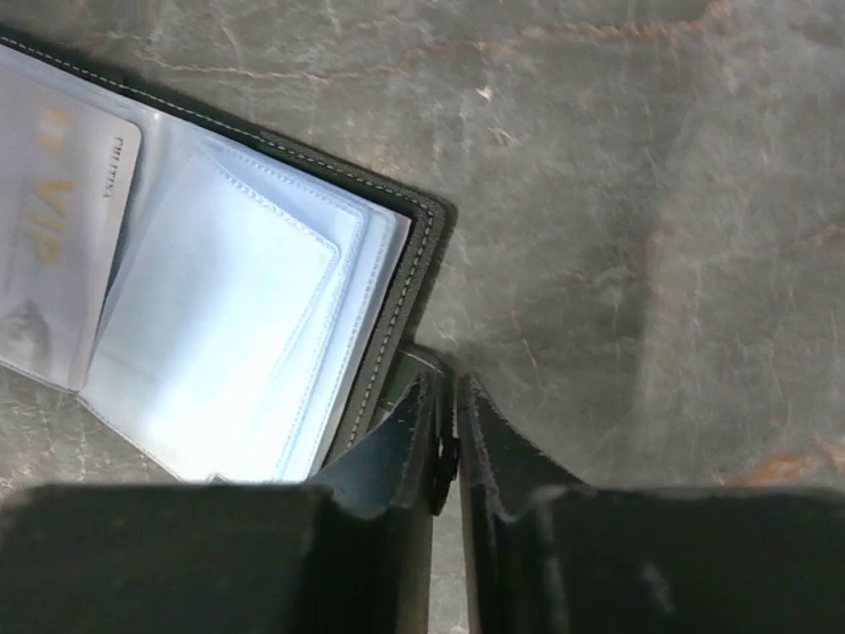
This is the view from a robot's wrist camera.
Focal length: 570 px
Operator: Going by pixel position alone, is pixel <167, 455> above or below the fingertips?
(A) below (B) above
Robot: A
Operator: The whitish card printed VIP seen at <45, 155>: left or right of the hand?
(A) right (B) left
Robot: B
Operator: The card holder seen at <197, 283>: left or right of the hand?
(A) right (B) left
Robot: B
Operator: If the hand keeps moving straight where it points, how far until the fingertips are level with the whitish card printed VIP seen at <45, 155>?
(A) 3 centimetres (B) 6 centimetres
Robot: B
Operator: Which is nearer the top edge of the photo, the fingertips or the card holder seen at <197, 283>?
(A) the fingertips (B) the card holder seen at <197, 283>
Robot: B
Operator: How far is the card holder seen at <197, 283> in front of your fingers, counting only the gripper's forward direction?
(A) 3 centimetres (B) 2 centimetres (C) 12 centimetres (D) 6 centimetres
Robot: A
